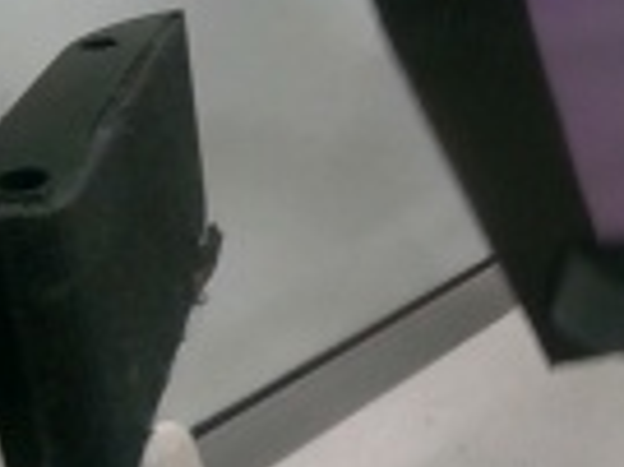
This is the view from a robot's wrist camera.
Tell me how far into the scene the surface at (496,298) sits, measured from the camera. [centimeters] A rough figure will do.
30 centimeters.

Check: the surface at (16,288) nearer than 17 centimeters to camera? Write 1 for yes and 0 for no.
1

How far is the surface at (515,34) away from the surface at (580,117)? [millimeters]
14 millimeters.

